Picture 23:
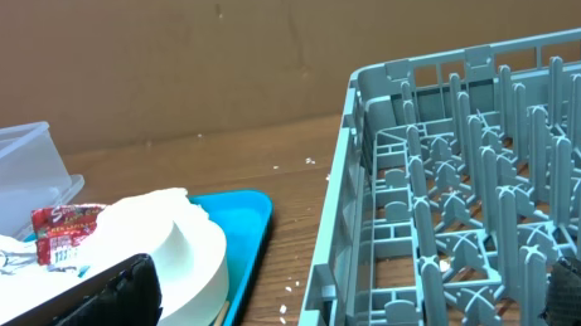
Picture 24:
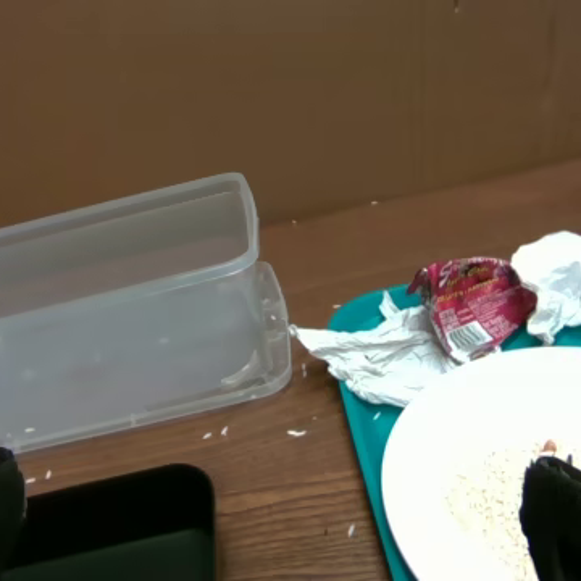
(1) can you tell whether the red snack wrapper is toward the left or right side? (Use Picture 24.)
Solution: Right.
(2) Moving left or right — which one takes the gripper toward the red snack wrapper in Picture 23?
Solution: Left.
